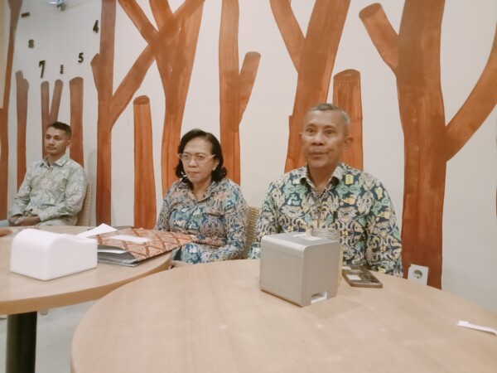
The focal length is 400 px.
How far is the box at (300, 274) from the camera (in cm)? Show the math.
Endpoints: (259, 269), (341, 269)
Physical size ≈ 18.5 cm
Size in the image = 341 - 259 = 82 px
Distance from the camera = focal length * physical size / size in the image = 400 * 18.5 / 82 = 90.2 cm
